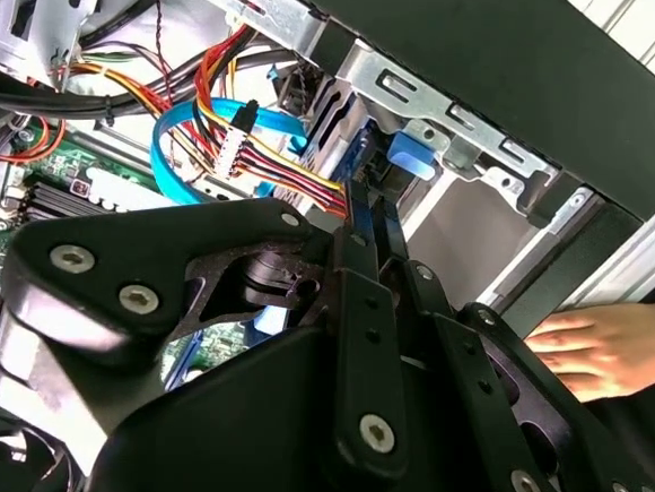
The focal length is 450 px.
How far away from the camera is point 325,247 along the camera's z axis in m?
0.12

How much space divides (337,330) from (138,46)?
0.783 feet

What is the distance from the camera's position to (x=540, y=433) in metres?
0.10

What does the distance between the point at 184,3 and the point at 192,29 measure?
0.01 meters

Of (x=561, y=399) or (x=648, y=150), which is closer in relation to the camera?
(x=561, y=399)

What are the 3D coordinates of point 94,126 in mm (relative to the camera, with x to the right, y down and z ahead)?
(-148, -76, 283)

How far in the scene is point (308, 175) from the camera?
0.15m

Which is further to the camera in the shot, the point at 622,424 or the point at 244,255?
the point at 622,424

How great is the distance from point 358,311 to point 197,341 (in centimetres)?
31.6

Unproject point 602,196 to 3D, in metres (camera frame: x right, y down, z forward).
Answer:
(0.094, -0.017, 0.150)

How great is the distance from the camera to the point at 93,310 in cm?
6.5

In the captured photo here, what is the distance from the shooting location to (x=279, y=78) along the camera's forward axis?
0.904 feet

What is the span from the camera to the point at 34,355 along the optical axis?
6.9 centimetres

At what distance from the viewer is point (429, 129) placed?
149mm

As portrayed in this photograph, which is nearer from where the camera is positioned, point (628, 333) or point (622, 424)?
point (628, 333)

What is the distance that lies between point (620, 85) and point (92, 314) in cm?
14.9

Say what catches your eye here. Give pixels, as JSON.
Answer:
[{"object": "light blue flat cable", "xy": [162, 157]}]

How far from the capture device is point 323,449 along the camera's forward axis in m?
0.06
